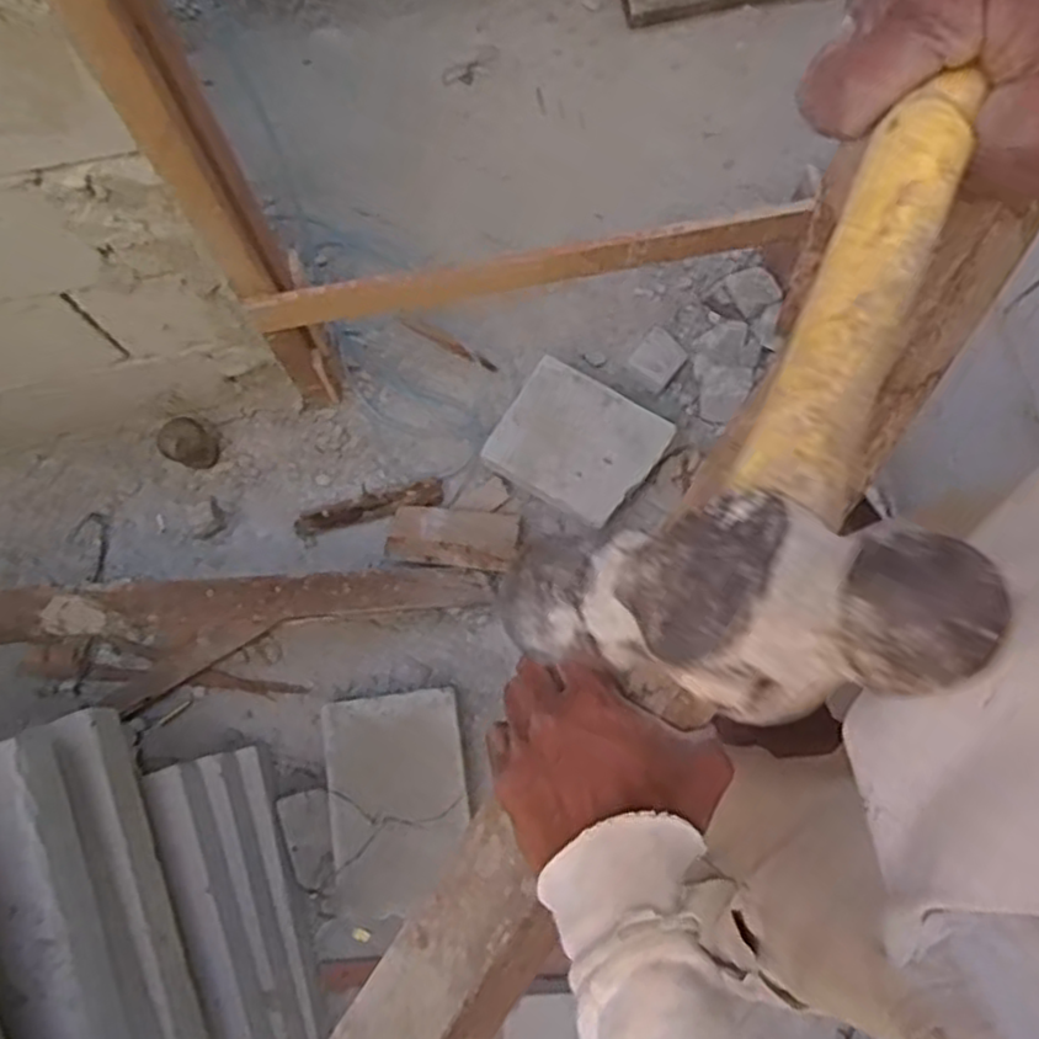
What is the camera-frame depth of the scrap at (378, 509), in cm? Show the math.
Opposite edges: (294, 524), (443, 488)
Physical span across the line of sight ≈ 25.0 cm
Apparent span = √((443 − 294)² + (524 − 488)²) = 153 px
Focal length ≈ 860 px
Depth = focal length × physical span / apparent span = 860 × 25.0 / 153 = 140.5 cm
